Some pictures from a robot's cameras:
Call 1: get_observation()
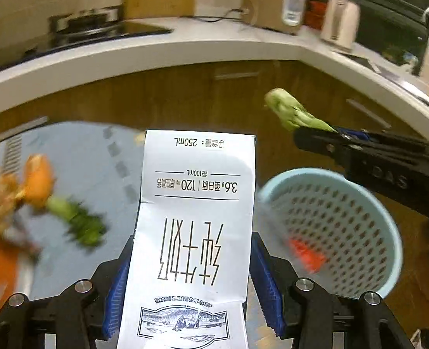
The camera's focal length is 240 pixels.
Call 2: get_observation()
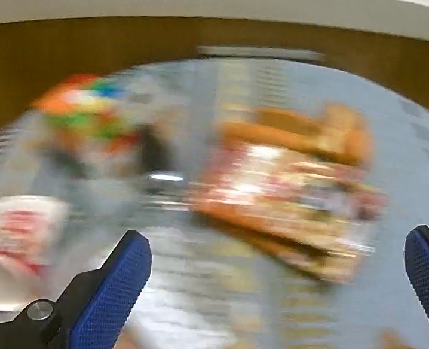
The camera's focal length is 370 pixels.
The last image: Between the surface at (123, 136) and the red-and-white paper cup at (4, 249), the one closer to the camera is the red-and-white paper cup at (4, 249).
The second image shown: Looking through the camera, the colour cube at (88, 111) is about 10.8 in away.
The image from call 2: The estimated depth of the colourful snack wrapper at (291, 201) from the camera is 10.2 in.
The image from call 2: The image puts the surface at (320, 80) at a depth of 16.0 in.
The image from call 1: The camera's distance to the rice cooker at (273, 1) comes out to 26.9 in.
